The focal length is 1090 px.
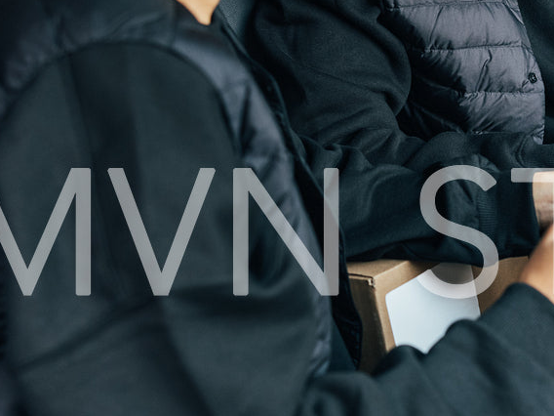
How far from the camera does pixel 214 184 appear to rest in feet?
2.58

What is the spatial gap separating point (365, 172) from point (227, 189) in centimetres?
54

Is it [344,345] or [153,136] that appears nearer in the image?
[153,136]

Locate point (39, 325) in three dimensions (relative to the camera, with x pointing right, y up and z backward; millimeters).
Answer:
(-158, -80, -760)

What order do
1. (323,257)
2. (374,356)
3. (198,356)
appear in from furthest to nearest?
(374,356), (323,257), (198,356)

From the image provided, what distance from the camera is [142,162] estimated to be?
2.51ft

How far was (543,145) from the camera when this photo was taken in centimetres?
141

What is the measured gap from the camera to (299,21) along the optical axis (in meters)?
1.46

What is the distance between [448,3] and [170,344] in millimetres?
877

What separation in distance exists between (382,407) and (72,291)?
241 millimetres

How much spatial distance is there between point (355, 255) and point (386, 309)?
91mm

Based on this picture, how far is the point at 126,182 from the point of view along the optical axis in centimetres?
77

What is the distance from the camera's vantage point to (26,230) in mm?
777

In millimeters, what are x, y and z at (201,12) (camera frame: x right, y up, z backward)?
(-65, 173, -991)

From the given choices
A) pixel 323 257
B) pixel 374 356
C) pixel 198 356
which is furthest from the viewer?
pixel 374 356

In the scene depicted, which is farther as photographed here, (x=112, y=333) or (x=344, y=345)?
(x=344, y=345)

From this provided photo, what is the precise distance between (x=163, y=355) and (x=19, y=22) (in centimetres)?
26

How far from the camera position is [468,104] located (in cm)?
152

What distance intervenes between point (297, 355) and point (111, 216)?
170mm

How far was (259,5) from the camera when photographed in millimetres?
1517

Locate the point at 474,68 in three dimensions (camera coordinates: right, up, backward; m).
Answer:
(0.27, 0.19, -1.50)

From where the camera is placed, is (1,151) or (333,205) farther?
(333,205)

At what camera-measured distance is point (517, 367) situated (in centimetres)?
85
